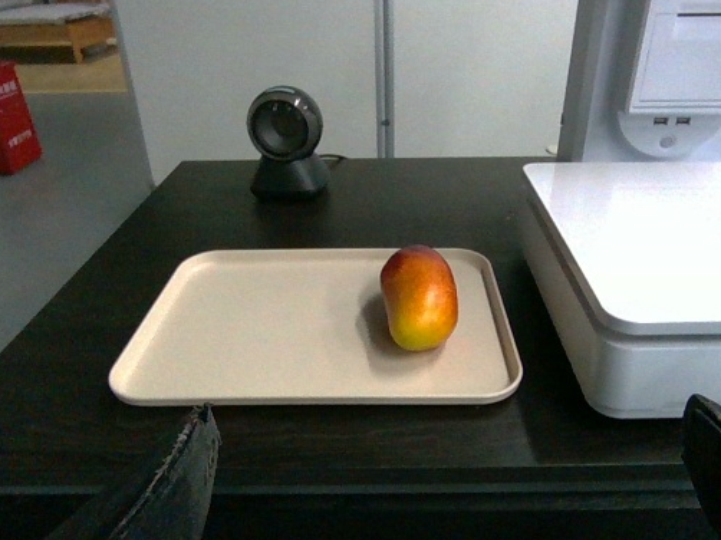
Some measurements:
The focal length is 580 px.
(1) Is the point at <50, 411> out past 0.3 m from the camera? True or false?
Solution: True
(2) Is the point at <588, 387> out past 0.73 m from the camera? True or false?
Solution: False
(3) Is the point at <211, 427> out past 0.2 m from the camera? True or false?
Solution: False
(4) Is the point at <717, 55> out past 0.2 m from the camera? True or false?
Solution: True
